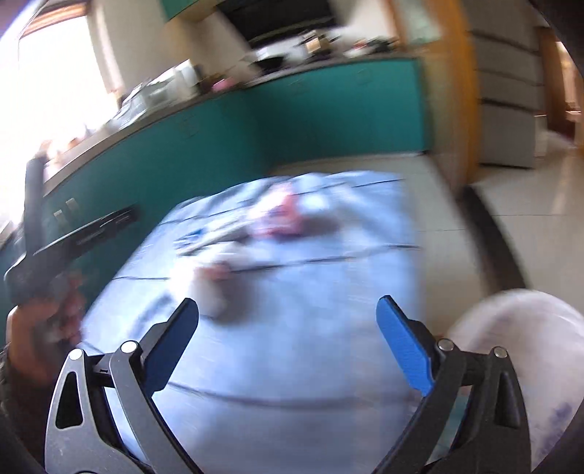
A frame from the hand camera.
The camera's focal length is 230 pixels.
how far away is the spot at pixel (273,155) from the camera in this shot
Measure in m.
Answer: 1.78
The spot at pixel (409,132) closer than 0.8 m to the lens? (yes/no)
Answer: No
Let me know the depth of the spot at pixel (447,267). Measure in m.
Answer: 0.71
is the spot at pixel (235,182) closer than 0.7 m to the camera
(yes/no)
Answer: No
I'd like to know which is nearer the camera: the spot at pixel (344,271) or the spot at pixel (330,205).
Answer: spot at pixel (344,271)
